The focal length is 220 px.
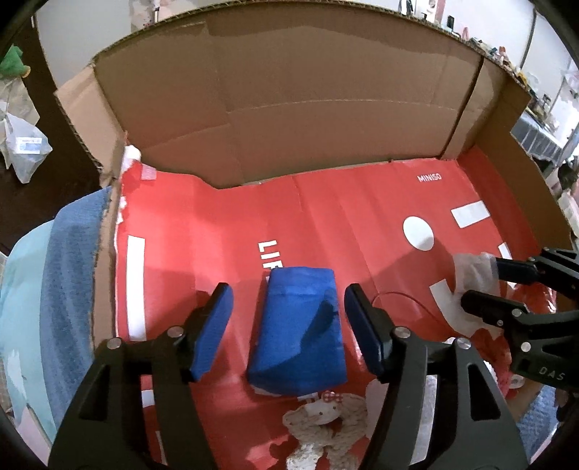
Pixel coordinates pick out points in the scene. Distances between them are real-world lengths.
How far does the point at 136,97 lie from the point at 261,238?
125mm

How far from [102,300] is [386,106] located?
0.209 meters

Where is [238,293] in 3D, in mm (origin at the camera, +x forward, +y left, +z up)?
(135, 31, -40)

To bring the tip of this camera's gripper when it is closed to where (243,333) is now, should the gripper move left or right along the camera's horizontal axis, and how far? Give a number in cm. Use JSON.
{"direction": "left", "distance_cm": 2.6}

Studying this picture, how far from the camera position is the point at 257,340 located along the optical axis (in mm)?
115

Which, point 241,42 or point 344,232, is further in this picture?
point 344,232

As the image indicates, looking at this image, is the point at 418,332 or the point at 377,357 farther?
the point at 418,332

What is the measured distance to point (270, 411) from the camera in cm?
9.8

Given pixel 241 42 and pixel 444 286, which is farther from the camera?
pixel 444 286

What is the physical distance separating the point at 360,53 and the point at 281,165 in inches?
4.11

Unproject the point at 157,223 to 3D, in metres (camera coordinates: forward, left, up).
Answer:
(0.122, 0.080, 0.004)

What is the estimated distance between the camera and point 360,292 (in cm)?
10.3

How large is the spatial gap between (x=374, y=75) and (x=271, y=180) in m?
0.115

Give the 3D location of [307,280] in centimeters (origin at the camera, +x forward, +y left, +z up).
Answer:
(13.0, -1.2, -3.0)

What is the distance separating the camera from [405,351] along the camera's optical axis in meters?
0.062

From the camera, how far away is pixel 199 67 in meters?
0.088

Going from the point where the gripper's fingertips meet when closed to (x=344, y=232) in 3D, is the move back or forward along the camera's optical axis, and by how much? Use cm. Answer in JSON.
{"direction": "forward", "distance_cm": 2.7}

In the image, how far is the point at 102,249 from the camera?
78 millimetres

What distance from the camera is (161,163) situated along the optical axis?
13.4 cm

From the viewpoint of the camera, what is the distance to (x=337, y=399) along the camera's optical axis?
0.093m

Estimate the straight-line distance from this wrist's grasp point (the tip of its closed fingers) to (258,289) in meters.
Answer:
0.020

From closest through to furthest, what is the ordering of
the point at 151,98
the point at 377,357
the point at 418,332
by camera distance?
the point at 377,357
the point at 151,98
the point at 418,332

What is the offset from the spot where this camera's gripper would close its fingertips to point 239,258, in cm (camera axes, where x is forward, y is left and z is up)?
(1.7, 3.2, 1.6)

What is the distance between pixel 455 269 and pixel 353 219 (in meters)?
0.092

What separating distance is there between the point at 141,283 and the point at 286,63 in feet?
0.477

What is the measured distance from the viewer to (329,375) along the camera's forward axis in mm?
103

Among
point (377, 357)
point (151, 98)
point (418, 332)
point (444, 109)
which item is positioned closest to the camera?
point (377, 357)
